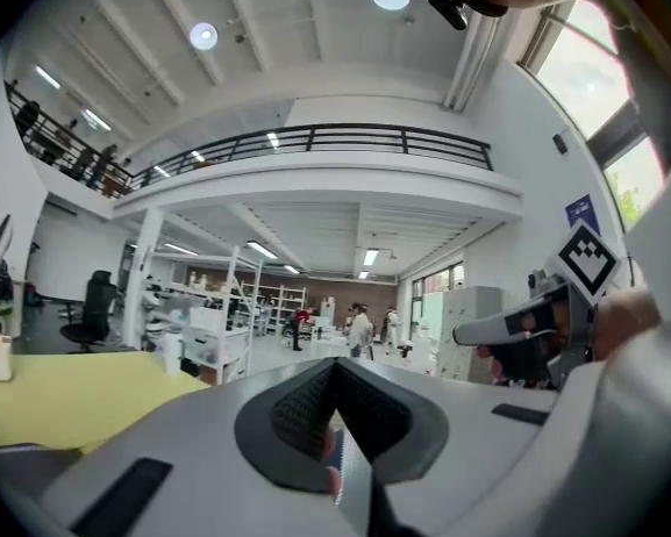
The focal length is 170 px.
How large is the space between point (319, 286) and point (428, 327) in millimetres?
3909

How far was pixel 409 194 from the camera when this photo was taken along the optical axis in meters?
1.660

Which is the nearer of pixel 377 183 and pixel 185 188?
pixel 377 183

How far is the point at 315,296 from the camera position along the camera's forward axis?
6.262 meters

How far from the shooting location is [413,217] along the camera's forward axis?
2.580 m

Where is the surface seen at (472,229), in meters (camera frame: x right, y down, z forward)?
(2.263, -0.647, 2.452)

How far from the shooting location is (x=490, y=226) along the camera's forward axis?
6.662ft

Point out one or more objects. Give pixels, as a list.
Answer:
- table [61, 396]

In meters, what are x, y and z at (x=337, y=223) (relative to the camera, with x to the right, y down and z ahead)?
(0.043, -0.802, 3.082)

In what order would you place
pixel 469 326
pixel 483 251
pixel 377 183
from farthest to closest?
pixel 483 251, pixel 377 183, pixel 469 326

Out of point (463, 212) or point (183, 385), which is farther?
point (463, 212)

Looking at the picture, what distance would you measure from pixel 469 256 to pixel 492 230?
2.164 ft

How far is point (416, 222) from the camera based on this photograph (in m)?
2.710

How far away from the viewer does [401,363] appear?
3.883m

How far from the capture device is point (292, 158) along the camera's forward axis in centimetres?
175.7

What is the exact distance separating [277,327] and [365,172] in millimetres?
5919

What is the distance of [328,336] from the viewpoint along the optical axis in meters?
3.452

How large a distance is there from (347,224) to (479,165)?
2.321m
